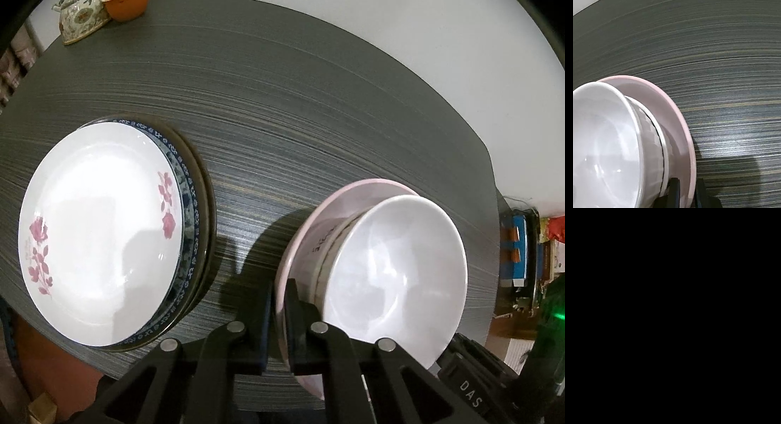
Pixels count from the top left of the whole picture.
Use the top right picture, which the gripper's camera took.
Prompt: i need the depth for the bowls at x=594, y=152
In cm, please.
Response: 15.5

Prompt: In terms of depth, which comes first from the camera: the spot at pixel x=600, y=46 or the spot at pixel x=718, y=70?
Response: spot at pixel x=718, y=70

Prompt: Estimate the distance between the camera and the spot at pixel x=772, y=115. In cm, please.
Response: 15.6

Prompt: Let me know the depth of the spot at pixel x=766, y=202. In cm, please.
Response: 12.7

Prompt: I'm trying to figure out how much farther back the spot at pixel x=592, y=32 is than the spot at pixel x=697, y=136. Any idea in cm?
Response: 13.5

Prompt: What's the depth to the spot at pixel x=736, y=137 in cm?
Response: 15.9

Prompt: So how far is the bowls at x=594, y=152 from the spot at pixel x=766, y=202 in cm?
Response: 18.1

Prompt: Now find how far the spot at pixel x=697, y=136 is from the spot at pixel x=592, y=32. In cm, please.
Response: 30.5

